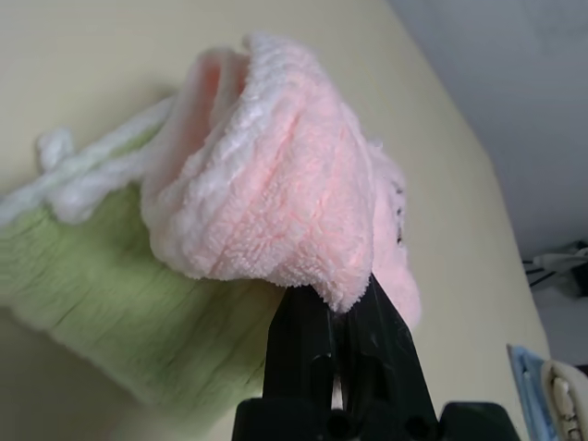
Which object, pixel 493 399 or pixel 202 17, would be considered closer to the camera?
pixel 202 17

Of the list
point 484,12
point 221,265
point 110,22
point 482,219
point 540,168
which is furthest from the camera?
point 540,168

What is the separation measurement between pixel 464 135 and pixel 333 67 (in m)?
0.714

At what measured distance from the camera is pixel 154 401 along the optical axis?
15.4 cm

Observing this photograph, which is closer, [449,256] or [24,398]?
[24,398]

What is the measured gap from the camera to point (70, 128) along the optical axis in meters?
0.169

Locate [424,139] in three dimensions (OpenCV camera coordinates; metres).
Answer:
(0.240, -0.149, 0.673)

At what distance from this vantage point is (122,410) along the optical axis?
15.0cm

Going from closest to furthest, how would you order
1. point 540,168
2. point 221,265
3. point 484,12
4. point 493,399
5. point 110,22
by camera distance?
1. point 221,265
2. point 110,22
3. point 493,399
4. point 484,12
5. point 540,168

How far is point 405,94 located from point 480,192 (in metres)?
0.378

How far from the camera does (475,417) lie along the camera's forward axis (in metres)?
0.061

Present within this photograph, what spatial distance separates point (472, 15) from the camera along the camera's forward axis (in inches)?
44.21

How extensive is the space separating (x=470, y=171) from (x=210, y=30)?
0.786 meters

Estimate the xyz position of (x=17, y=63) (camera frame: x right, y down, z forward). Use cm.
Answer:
(-12.5, -7.1, 16.5)

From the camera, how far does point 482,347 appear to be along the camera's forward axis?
1.682ft

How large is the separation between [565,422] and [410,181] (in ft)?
1.314

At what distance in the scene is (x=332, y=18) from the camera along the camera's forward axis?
527 mm

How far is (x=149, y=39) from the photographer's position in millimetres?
237

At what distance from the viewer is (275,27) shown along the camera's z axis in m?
0.383

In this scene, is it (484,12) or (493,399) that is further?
(484,12)

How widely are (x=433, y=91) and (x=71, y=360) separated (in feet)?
3.125

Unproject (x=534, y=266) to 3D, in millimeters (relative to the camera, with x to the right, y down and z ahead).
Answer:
(1528, 294, 2303)

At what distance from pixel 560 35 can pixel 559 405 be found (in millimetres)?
1162
